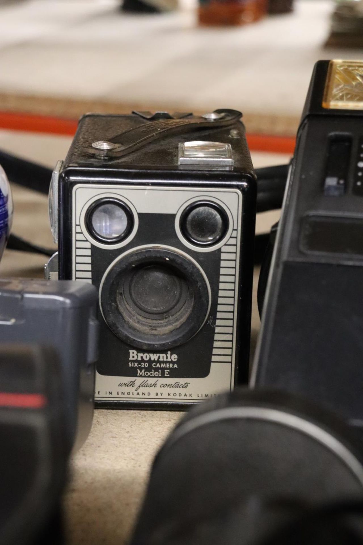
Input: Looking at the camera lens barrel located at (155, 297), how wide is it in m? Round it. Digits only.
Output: 0.05
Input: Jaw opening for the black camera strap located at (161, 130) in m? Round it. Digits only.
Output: 0.01
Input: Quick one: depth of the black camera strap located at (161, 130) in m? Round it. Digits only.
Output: 0.51
